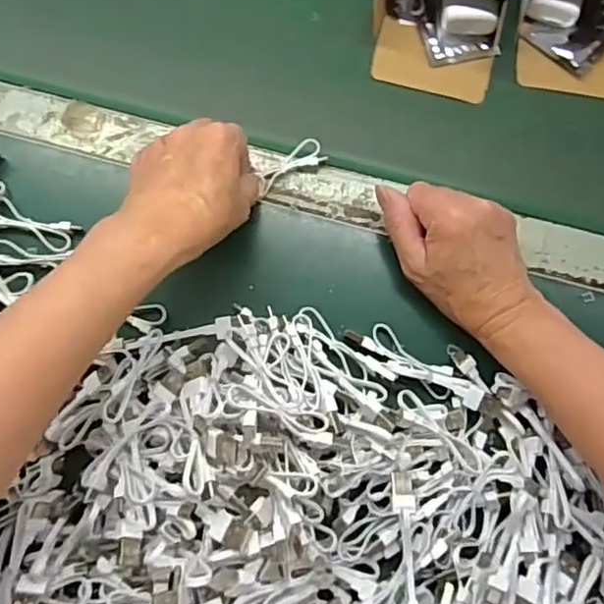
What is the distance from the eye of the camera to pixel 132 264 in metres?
0.308

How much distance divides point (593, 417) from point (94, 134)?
1.252 ft

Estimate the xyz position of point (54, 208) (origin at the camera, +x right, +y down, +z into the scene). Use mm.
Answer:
(-172, -71, 421)

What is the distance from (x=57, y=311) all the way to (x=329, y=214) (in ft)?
0.678

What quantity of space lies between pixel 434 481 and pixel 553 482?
2.73 inches

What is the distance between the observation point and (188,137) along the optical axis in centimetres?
35.3

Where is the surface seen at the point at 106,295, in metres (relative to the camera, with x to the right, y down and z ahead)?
(-0.094, -0.008, 0.301)

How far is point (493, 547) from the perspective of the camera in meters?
0.369

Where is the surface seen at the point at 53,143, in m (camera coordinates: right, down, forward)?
(-0.184, -0.123, 0.440)

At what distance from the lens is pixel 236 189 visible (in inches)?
14.08

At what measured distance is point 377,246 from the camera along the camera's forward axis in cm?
43.8

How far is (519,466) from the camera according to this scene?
14.87 inches

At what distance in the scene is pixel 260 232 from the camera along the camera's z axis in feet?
1.454

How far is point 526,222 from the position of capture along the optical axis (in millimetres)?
427

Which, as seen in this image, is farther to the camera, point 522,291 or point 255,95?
point 255,95

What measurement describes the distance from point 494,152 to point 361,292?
0.213 metres

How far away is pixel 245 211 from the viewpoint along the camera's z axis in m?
0.372

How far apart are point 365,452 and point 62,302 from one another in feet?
0.641

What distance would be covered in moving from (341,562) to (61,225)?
0.277 m
